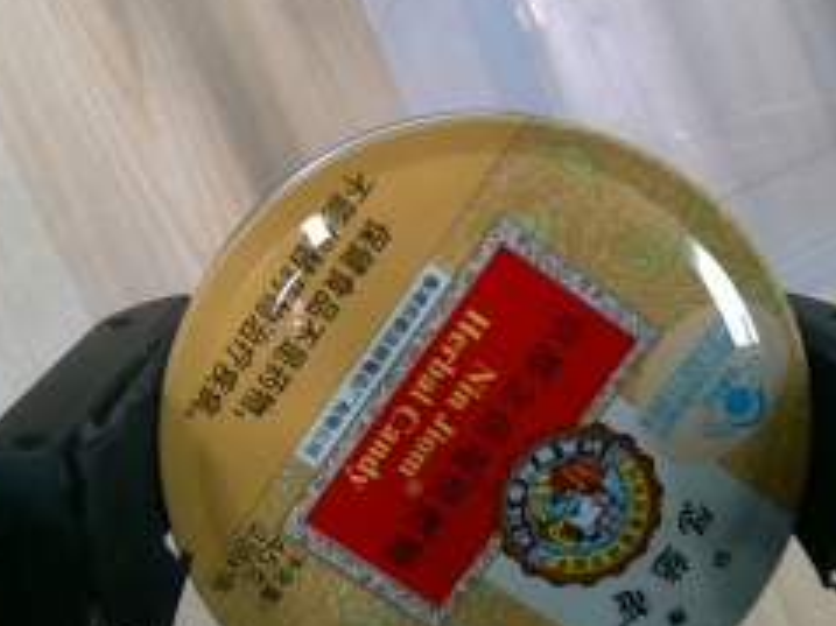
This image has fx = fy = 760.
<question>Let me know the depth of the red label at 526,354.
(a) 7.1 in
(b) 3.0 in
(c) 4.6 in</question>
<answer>b</answer>
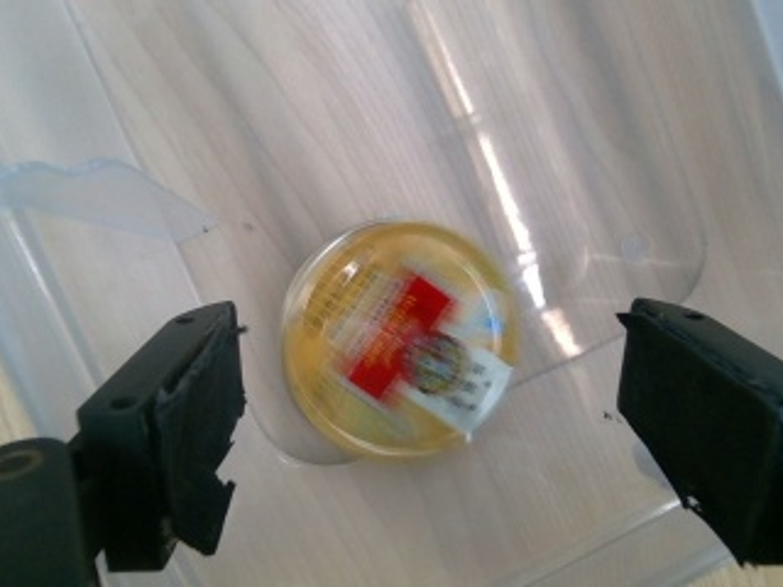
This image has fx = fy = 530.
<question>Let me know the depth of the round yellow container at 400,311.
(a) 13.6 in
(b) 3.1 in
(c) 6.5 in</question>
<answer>c</answer>
